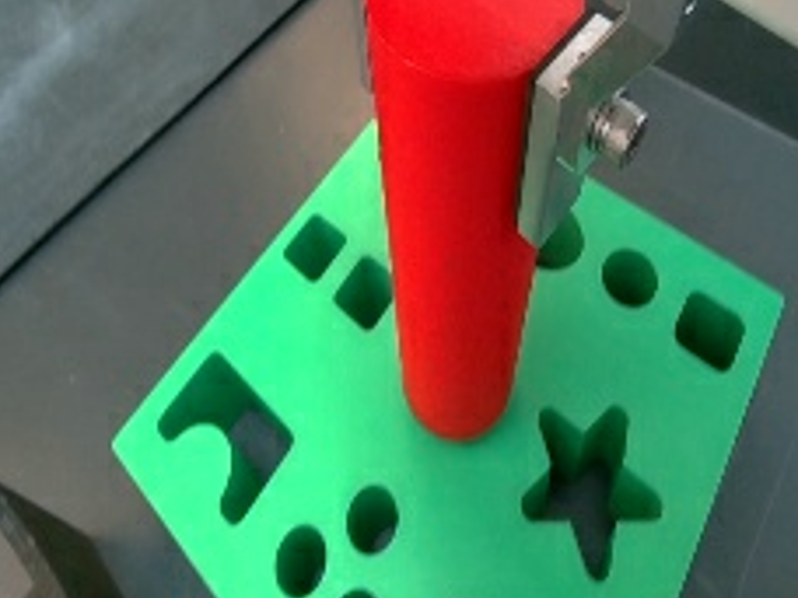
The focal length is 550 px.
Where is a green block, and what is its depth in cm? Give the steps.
Location: (260, 508)
Endpoints: (192, 346), (701, 531)
Apparent size = √((701 − 192)² + (531 − 346)²) = 542 px
Physical size ≈ 24.1 cm
Depth = focal length × physical size ÷ apparent size = 550 × 24.1 ÷ 542 = 24.5 cm
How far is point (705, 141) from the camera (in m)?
0.366
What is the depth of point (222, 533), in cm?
23.2
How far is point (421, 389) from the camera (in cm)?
21.1
